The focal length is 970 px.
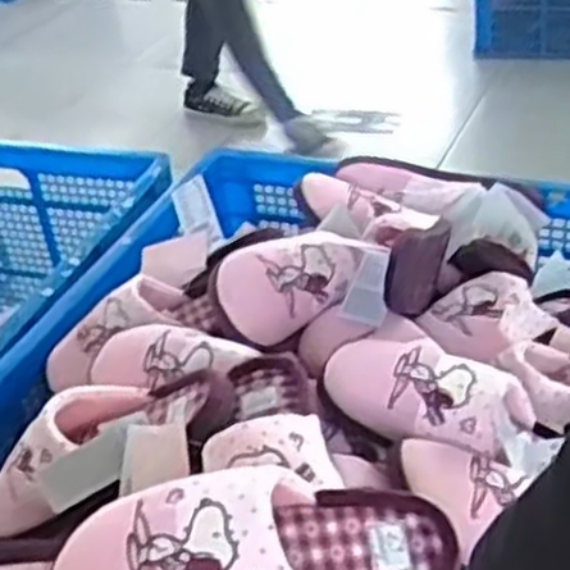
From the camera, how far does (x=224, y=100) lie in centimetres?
260.6

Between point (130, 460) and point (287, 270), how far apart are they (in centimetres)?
25.0

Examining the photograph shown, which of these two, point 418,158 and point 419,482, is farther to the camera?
point 418,158

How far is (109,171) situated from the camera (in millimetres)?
1397

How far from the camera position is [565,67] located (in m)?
2.719

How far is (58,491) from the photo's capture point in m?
0.783

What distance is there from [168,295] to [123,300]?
5.7cm

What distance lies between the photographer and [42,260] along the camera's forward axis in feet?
5.057

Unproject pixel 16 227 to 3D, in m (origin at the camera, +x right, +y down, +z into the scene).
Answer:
(-0.421, -0.090, 1.517)

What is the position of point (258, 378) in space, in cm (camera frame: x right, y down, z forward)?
(-2.2, 7.7, 81.5)

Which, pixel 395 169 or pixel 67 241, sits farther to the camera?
pixel 67 241

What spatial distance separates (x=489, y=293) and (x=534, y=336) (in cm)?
6.0

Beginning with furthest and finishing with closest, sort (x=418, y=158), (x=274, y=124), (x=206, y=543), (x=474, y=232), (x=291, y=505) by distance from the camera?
(x=418, y=158), (x=274, y=124), (x=474, y=232), (x=291, y=505), (x=206, y=543)

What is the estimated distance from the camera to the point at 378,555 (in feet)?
2.083

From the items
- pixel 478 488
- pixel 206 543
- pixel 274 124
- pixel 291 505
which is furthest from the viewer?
pixel 274 124

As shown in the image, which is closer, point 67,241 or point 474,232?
point 474,232

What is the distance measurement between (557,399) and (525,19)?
2.062 metres

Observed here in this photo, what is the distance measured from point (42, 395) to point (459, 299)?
0.443 meters

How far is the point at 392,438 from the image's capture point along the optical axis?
0.802 meters

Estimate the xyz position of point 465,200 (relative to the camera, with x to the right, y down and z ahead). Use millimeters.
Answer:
(211, -99, 1138)

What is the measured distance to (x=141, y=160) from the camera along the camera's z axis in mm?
1384

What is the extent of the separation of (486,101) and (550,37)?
9.97 inches

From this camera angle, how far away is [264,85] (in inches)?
97.55
